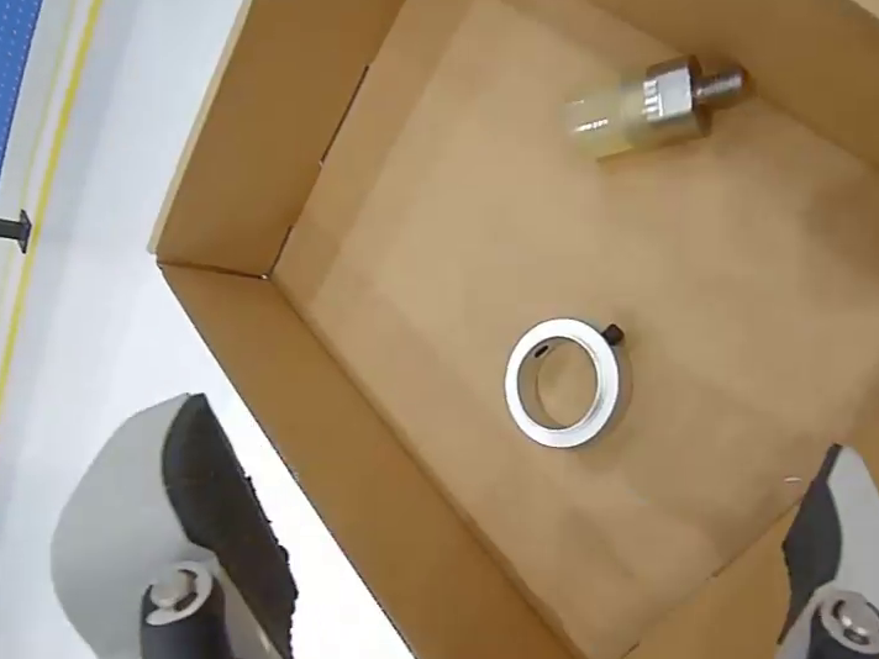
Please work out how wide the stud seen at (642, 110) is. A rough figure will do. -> Approx. 1 in.
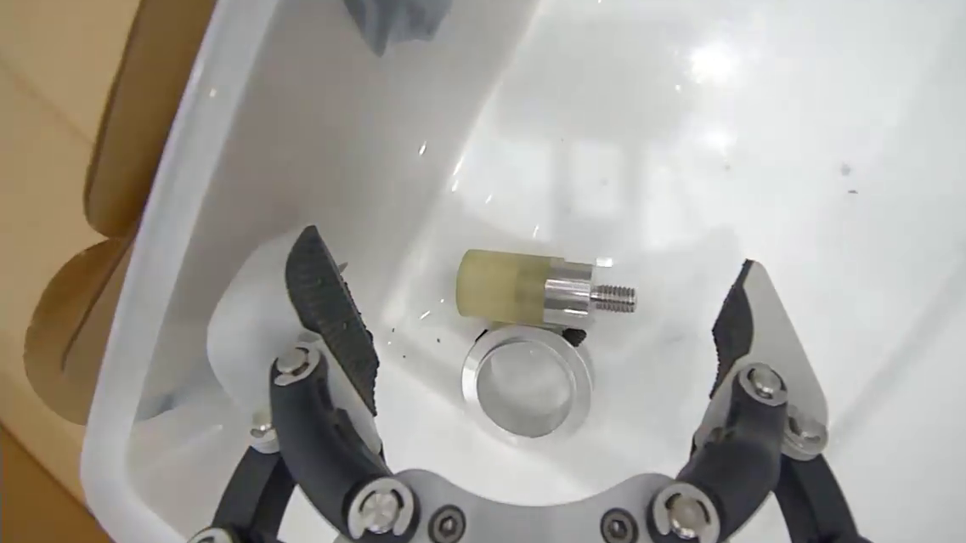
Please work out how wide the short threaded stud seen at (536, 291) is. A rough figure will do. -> Approx. 1 in.
